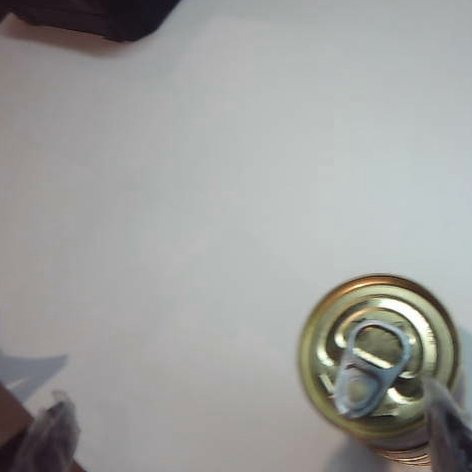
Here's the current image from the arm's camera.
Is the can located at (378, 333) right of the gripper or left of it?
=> right
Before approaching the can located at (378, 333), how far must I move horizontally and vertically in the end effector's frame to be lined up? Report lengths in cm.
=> 3.8 cm right and 3.2 cm down
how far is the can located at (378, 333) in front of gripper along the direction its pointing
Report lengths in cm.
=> 5.5 cm
